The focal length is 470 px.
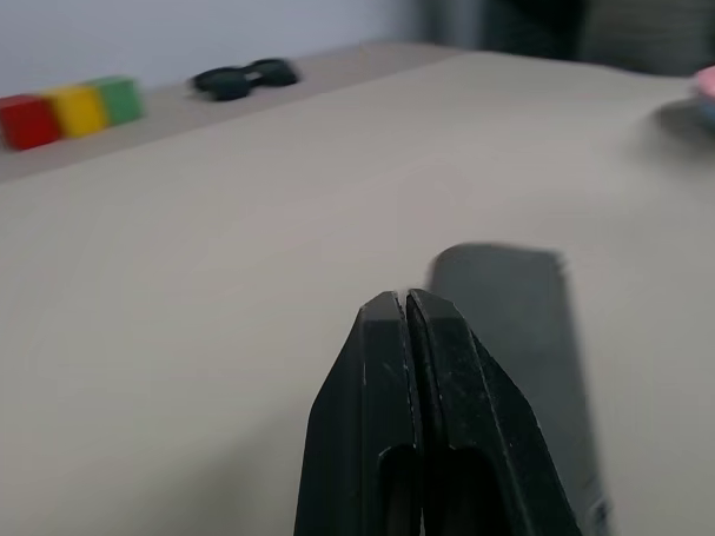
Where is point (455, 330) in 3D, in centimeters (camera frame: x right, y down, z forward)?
(1.6, 1.0, 7.5)

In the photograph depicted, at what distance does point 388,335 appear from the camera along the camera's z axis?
75mm

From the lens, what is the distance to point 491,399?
6.4cm

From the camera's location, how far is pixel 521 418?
2.49 inches

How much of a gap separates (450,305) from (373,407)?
0.089 ft

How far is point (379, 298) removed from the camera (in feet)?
0.297

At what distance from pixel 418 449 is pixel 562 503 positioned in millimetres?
18

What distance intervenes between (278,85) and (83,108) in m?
0.223

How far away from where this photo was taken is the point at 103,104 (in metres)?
0.453

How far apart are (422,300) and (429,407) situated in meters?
0.024

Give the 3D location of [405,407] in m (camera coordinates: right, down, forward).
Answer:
(0.006, 0.019, 0.062)

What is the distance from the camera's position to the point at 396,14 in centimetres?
82.1

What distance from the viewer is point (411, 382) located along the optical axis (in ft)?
0.221

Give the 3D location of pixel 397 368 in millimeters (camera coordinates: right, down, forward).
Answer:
(6, 15, 68)

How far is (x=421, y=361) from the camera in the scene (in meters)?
0.070

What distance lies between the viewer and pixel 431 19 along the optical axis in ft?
2.893
